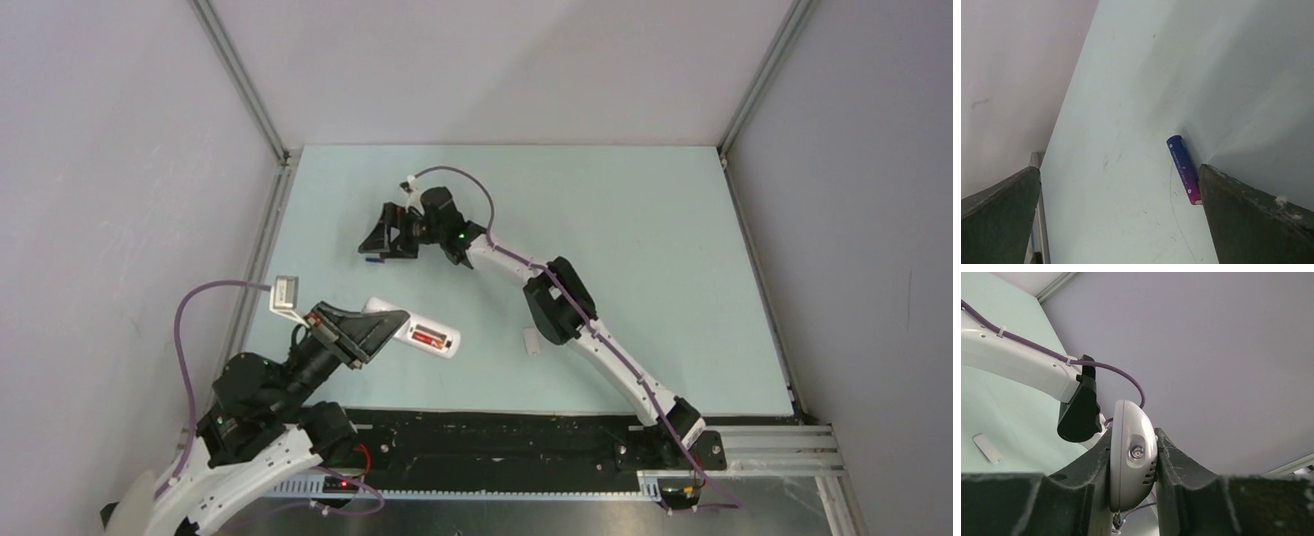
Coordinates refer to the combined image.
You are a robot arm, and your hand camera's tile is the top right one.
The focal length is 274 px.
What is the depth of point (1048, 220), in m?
0.450
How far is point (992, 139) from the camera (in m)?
0.545
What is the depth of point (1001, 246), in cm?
9.8
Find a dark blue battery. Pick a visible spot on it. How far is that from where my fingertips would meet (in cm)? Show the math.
Where the fingertips would meet: pixel (1119, 168), depth: about 14.9 cm
Dark blue battery: pixel (1184, 169), depth: about 15.9 cm
Ahead = object depth - fingertip depth = 15.9 - 14.9 = 1.0 cm
Right of the fingertips: about 3.8 cm
Down from the fingertips: about 0.2 cm
Straight-line distance = sqrt(ahead^2 + right^2 + down^2) = sqrt(1.0^2 + 3.8^2 + 0.2^2) = 3.9 cm
